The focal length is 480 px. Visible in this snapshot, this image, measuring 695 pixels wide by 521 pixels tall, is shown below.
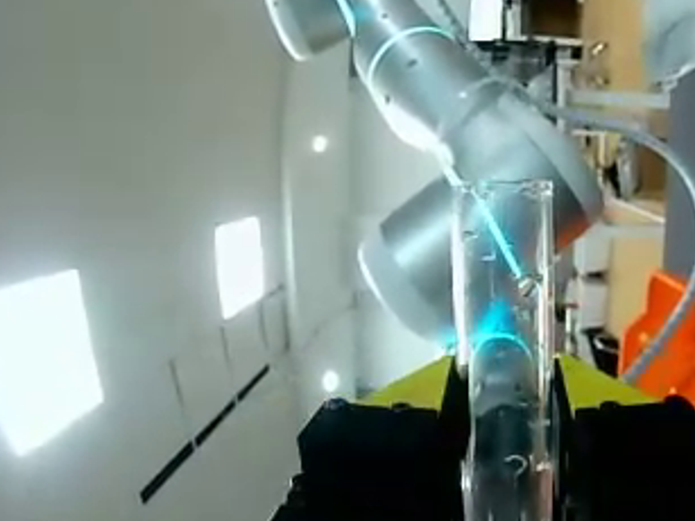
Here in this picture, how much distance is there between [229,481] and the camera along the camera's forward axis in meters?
2.992

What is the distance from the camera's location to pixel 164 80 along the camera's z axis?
2.337 meters

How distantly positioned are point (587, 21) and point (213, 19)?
3323mm

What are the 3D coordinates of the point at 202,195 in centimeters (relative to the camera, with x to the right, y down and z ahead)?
(-90.7, -35.5, 286.2)

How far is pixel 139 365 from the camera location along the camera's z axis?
7.438ft

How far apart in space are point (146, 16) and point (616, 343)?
8.596 feet

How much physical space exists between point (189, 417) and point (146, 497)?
2.011 feet

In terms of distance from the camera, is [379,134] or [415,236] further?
[379,134]

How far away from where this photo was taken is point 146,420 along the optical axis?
2269 mm

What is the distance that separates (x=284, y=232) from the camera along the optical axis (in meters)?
4.004

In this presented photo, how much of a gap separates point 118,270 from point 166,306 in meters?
0.436

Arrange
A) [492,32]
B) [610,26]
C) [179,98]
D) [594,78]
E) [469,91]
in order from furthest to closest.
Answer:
[492,32], [594,78], [610,26], [179,98], [469,91]

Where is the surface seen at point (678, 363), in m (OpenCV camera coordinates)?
(0.344, 0.128, 0.425)

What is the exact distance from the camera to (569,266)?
3.456m

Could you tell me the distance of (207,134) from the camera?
9.339ft

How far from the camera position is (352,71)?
5.243 metres

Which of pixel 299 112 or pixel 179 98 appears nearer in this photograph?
pixel 179 98
